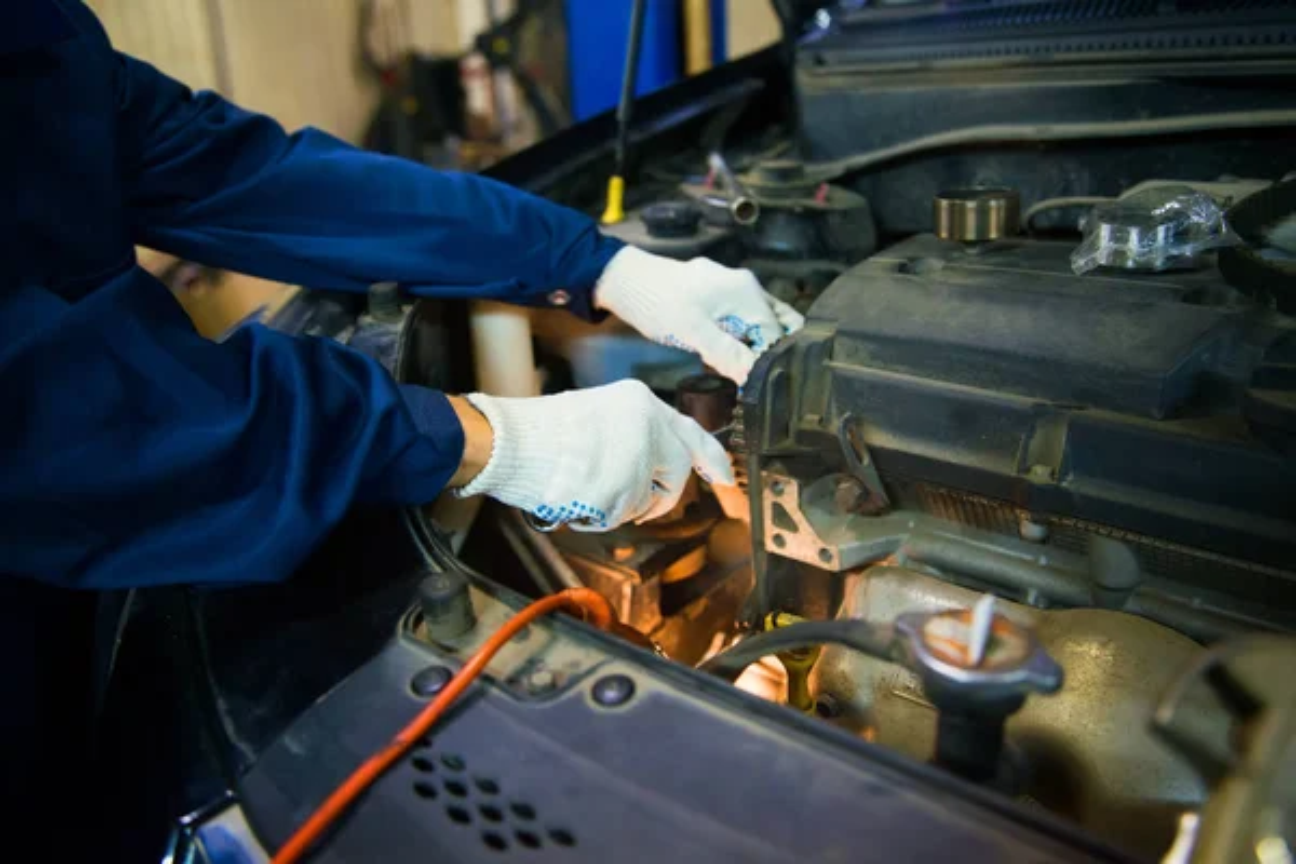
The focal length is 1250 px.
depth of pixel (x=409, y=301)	102.8 cm
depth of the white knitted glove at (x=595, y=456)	85.1 cm
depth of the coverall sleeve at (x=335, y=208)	102.0 cm
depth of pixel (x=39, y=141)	77.8 cm
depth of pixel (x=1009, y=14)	108.3 cm
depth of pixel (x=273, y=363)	76.3 cm
